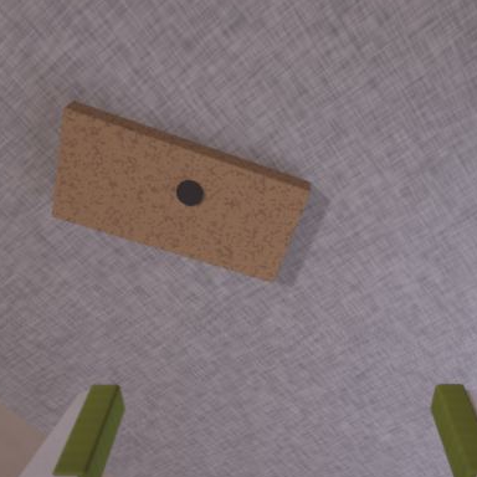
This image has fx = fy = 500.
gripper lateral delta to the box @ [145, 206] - 10.9 centimeters to the left
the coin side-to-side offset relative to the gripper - 7.2 centimeters to the left
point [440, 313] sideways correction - 15.8 centimeters to the right
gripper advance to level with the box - 29.4 centimeters
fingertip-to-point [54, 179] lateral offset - 18.9 centimeters to the left
